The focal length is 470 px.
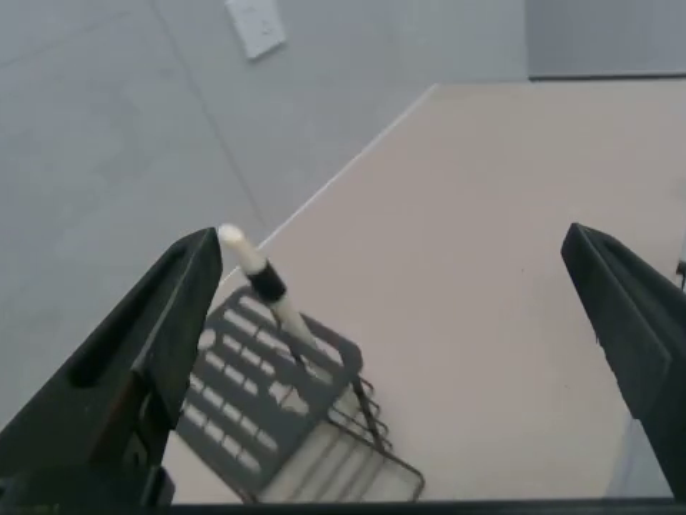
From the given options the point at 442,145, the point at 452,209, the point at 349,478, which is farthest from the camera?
the point at 442,145

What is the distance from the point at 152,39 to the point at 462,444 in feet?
2.035

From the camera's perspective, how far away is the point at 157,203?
26.45 inches

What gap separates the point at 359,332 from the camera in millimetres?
603

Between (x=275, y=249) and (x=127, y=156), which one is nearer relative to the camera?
(x=127, y=156)

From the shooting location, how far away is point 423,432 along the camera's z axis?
47.2 cm

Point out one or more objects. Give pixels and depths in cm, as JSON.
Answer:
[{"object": "rack", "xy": [279, 422], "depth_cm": 28.7}]

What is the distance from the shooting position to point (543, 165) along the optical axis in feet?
2.618

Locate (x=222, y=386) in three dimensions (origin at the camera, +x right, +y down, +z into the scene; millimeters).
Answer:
(-83, 89, 321)

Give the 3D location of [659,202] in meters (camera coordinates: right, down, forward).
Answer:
(0.458, -0.080, 0.648)

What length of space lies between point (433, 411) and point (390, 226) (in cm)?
35.5

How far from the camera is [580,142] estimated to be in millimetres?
825

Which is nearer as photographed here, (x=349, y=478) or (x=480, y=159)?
(x=349, y=478)

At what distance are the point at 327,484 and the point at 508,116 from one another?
0.824m

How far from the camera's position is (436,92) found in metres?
1.173

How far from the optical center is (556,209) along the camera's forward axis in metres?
0.694

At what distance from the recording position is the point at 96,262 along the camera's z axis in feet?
2.050

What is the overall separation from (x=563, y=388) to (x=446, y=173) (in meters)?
0.486
